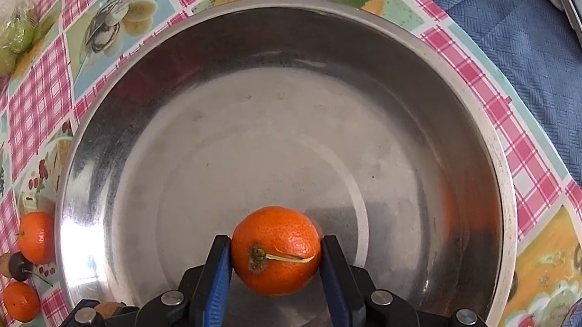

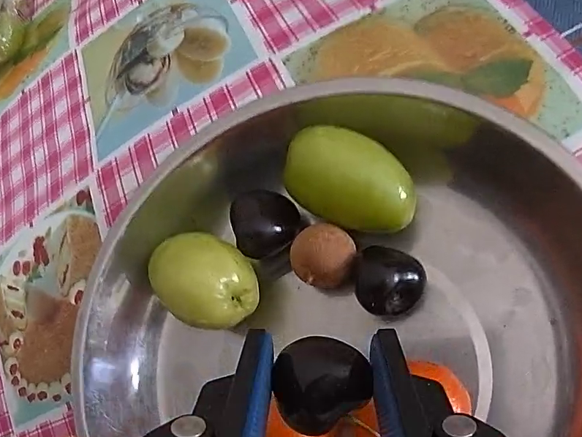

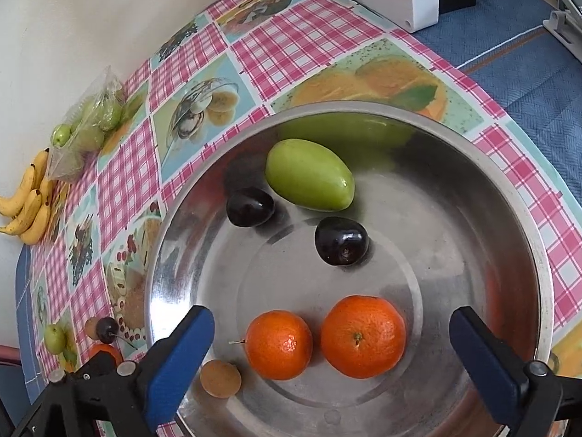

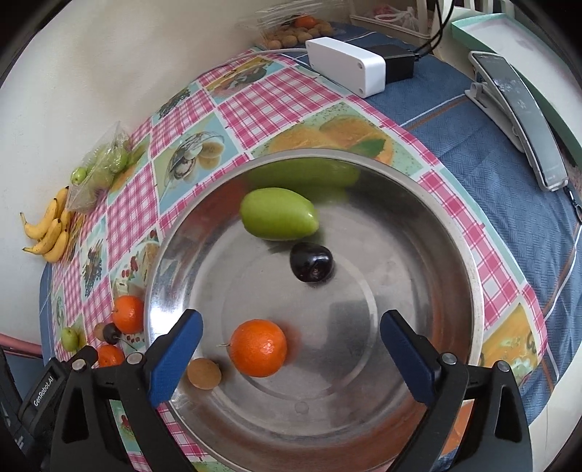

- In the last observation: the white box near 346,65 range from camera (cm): 16.7
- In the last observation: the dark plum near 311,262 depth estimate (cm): 13.0
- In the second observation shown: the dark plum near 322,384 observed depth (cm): 10.7
